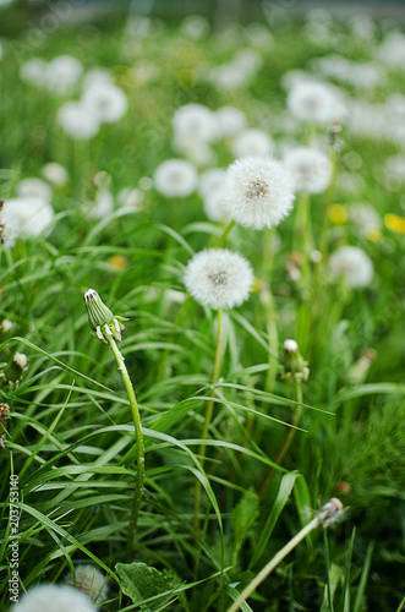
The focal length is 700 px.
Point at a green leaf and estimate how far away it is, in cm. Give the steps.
Location: (274, 513)
Edges: (251, 566), (293, 471)
Span in the image = √((293 − 251)² + (566 − 471)²) = 104 px
Physical span ≈ 6.1 cm
Distance from the camera = focal length × physical span ÷ span in the image = 700 × 6.1 ÷ 104 = 41.1 cm
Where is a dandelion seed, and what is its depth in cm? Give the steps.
Location: (258, 192)
Edges: (247, 158), (268, 227)
Span in the image = √((268 − 247)² + (227 − 158)²) = 72 px
Physical span ≈ 4.2 cm
Distance from the camera = focal length × physical span ÷ span in the image = 700 × 4.2 ÷ 72 = 40.8 cm
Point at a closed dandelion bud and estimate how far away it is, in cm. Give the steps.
Location: (102, 317)
Edges: (86, 291), (118, 340)
Span in the image = √((118 − 86)² + (340 − 291)²) = 59 px
Physical span ≈ 3.1 cm
Distance from the camera = focal length × physical span ÷ span in the image = 700 × 3.1 ÷ 59 = 36.8 cm
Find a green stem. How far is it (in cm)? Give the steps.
Location: (206, 424)
Edges: (196, 534), (220, 309)
Span in the image = √((220 − 196)² + (534 − 309)²) = 226 px
Physical span ≈ 14.9 cm
Distance from the camera = focal length × physical span ÷ span in the image = 700 × 14.9 ÷ 226 = 46.2 cm
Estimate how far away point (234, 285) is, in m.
0.42
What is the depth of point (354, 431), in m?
0.55
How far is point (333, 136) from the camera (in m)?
0.55
